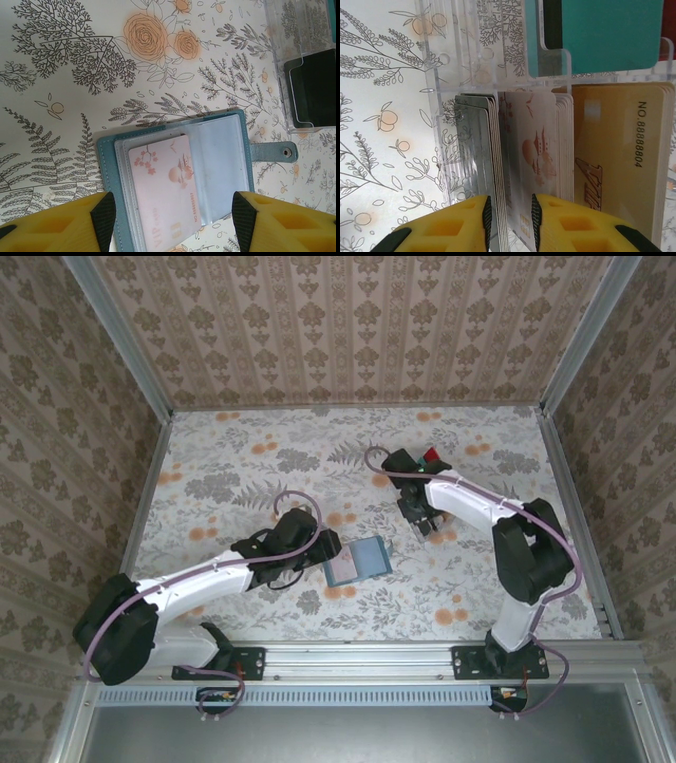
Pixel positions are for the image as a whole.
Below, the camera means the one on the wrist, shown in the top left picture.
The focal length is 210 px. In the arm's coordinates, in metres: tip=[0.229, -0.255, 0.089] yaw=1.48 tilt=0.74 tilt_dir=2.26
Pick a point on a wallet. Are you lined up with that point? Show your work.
Wallet: pixel (106, 168)
Going straight down, the gripper lands at: (125, 178)
Gap right in the image ≈ -0.012 m
Gap up in the image ≈ 0.007 m
Image right, in the arm's axes = (cos(yaw), sin(yaw)) = (cos(1.48), sin(1.48)) = (0.091, 0.996)
Image up, in the arm's axes = (-sin(yaw), cos(yaw)) = (-0.996, 0.091)
Move = gap right · image right + gap up · image up = -0.012 · (0.091, 0.996) + 0.007 · (-0.996, 0.091) = (-0.008, -0.011) m
Target = tip + move = (0.229, -0.255) + (-0.008, -0.011) = (0.221, -0.266) m
Length of the move = √((-0.008)² + (-0.011)²) = 0.014 m
Lined up (within 0.02 m)? 0.014 < 0.02, so yes
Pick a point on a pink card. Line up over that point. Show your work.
Pink card: pixel (165, 183)
Going straight down, the gripper lands at: (125, 178)
Gap right in the image ≈ 0.033 m
Gap up in the image ≈ -0.008 m
Image right, in the arm's axes = (cos(yaw), sin(yaw)) = (cos(1.48), sin(1.48)) = (0.091, 0.996)
Image up, in the arm's axes = (-sin(yaw), cos(yaw)) = (-0.996, 0.091)
Move = gap right · image right + gap up · image up = 0.033 · (0.091, 0.996) + (-0.008) · (-0.996, 0.091) = (0.011, 0.032) m
Target = tip + move = (0.229, -0.255) + (0.011, 0.032) = (0.240, -0.223) m
Length of the move = √(0.011² + 0.032²) = 0.034 m
Lined up already (within 0.02 m)? 0.034 ≥ 0.02, so no
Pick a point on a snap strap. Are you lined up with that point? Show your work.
Snap strap: pixel (273, 152)
Going straight down, the gripper lands at: (125, 178)
Gap right in the image ≈ 0.153 m
Gap up in the image ≈ 0.011 m
Image right, in the arm's axes = (cos(yaw), sin(yaw)) = (cos(1.48), sin(1.48)) = (0.091, 0.996)
Image up, in the arm's axes = (-sin(yaw), cos(yaw)) = (-0.996, 0.091)
Move = gap right · image right + gap up · image up = 0.153 · (0.091, 0.996) + 0.011 · (-0.996, 0.091) = (0.003, 0.153) m
Target = tip + move = (0.229, -0.255) + (0.003, 0.153) = (0.232, -0.102) m
Length of the move = √(0.003² + 0.153²) = 0.153 m
Lined up (within 0.02 m)? 0.153 ≥ 0.02, so no
